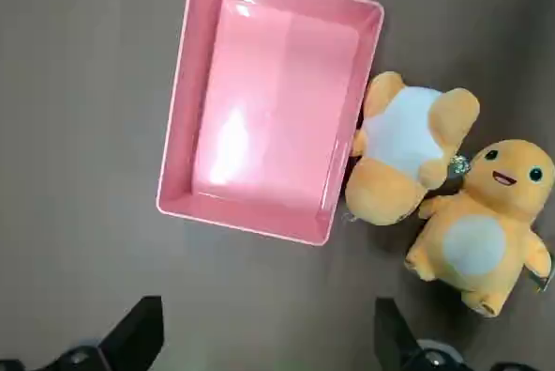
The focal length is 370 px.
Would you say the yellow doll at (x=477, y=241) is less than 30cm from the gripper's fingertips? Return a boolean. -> False
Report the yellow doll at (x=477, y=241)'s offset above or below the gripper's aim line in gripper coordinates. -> 7.0cm down
